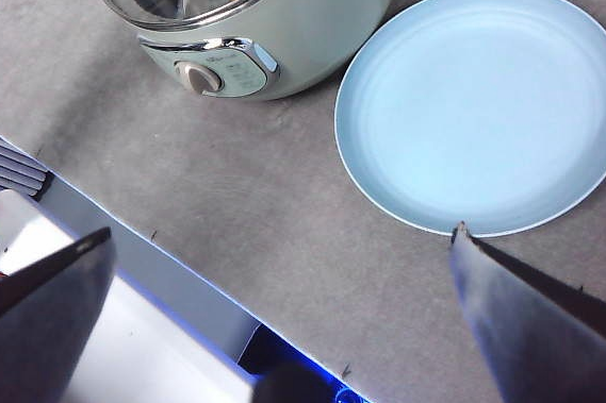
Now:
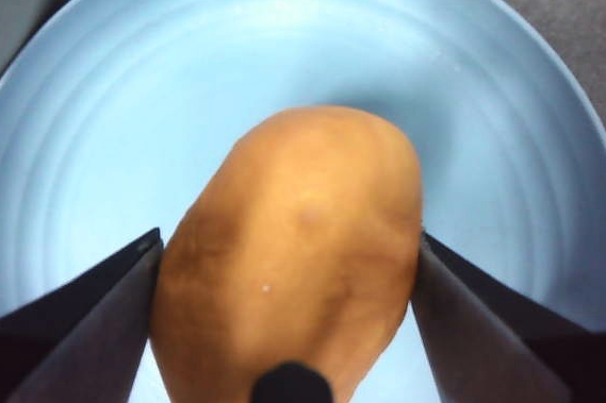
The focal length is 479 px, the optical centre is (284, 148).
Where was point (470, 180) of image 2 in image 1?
[565, 81]
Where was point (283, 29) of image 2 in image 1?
[477, 28]
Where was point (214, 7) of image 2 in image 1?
[447, 21]
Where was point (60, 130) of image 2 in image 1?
[378, 70]
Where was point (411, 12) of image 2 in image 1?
[537, 15]
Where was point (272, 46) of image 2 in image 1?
[472, 35]
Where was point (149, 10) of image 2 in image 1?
[419, 23]
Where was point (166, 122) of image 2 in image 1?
[422, 67]
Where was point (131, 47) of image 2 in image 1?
[410, 38]
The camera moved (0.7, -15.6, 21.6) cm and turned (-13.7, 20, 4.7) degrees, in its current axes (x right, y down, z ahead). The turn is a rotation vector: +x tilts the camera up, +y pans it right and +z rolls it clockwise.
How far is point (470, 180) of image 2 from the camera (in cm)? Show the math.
In image 1: (565, 81)
Lens distortion: small
Without the rotation = (565, 81) rotated by (13.7, -20, -4.7) degrees = (372, -42)
Parallax in y = -42 - 180 = -222 px
Pixels from centre = -42 - 148 = -190 px
Depth = (focal length * move down - pixels from centre * move ahead) / parallax = (479 * (-15.6) - (-190) * 21.6) / (-222) = (-7472.4 - (-4104)) / (-222) = -3368.4 / (-222) = 15.2 cm
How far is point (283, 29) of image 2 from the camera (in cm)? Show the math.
In image 1: (477, 28)
Lens distortion: small
Without the rotation = (477, 28) rotated by (13.7, -20, -4.7) degrees = (294, -100)
Parallax in y = -100 - 29 = -129 px
Pixels from centre = -100 - 148 = -248 px
Depth = (focal length * move down - pixels from centre * move ahead) / parallax = (479 * (-15.6) - (-248) * 21.6) / (-129) = (-7472.4 - (-5356.8)) / (-129) = -2115.6 / (-129) = 16.4 cm
